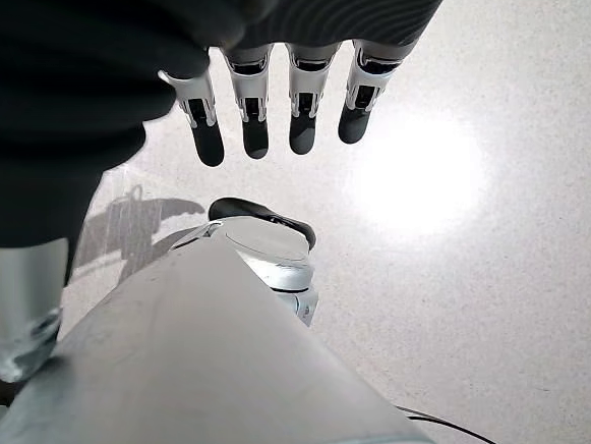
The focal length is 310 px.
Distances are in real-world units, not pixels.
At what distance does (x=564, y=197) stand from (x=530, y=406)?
0.426 metres

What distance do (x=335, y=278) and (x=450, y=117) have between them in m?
0.375

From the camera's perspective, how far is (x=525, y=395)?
65.1 cm

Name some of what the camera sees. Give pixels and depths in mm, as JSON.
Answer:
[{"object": "floor", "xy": [453, 239], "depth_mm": 625}]

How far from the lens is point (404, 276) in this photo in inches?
24.62

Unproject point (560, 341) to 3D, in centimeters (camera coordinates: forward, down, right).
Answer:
(64.8, 24.0, 53.2)

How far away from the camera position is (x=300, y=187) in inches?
24.16

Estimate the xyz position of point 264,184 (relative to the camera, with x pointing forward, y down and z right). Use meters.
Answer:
(0.621, -0.073, -0.061)

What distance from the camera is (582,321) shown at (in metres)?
0.647

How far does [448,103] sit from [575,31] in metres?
0.269

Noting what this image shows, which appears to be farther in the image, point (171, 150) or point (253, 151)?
point (171, 150)

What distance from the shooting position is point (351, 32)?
79mm

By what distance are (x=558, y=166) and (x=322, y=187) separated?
1.497ft

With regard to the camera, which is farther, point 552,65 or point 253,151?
point 552,65

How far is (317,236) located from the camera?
0.614 meters

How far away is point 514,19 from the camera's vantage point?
1.910 ft

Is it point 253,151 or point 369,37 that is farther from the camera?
point 253,151

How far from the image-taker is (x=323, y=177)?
0.611 metres
